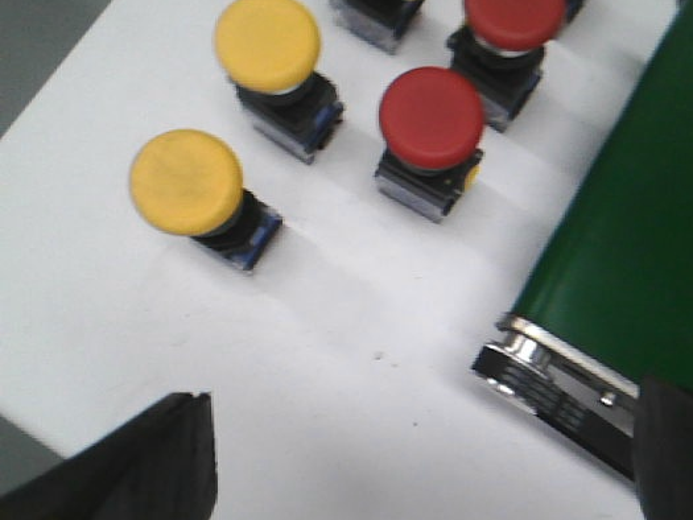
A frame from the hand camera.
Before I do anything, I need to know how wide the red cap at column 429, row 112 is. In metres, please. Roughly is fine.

That'd be about 0.04 m.

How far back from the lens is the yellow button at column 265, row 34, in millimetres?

Roughly 232 mm from the viewpoint.

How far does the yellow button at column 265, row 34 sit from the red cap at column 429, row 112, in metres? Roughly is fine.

It comes to 0.06 m.

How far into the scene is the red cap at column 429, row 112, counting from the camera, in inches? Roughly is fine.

9 in from the camera.

